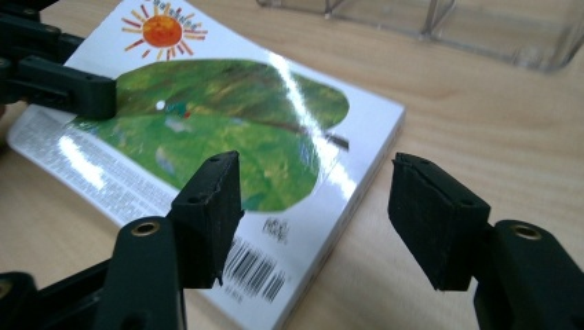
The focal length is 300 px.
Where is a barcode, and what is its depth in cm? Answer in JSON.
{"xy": [249, 266], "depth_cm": 12.5}
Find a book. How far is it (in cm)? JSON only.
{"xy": [215, 96], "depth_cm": 17.0}
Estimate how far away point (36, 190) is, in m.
0.191
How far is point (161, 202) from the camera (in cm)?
14.7
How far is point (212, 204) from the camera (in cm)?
6.6
